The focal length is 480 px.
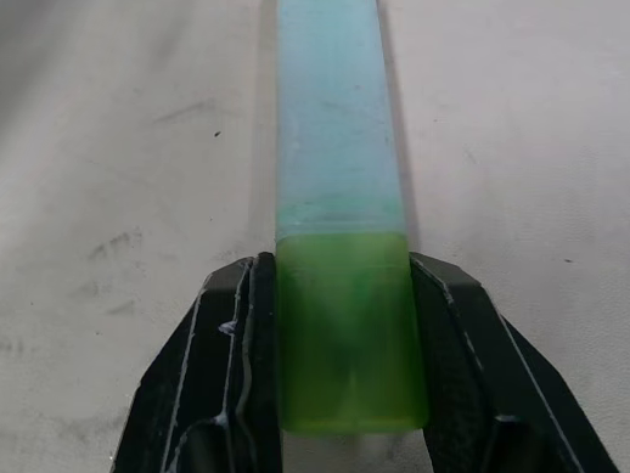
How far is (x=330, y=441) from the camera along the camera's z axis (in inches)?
3.69

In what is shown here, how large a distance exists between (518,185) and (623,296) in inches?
1.29

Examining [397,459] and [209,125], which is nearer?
[397,459]

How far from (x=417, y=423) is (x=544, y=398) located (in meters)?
0.022

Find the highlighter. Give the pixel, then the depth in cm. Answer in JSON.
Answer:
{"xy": [338, 191], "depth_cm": 9.7}

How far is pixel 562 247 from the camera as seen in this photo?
0.113 m

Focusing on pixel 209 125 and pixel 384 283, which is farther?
pixel 209 125

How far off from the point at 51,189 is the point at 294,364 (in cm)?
7.9

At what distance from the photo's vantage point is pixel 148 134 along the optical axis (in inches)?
4.88

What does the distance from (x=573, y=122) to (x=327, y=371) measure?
9.5cm

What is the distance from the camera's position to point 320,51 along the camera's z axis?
0.385ft

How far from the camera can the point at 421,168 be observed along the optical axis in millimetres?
121

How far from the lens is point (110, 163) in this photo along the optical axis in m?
0.120

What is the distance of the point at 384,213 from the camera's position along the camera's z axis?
0.311 ft

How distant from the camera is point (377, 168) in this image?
100 mm

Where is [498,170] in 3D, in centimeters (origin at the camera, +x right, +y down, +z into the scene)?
(4.5, -1.6, 12.1)

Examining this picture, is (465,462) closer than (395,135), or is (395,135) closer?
(465,462)

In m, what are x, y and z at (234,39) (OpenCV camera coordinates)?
(-0.024, -0.058, 0.139)
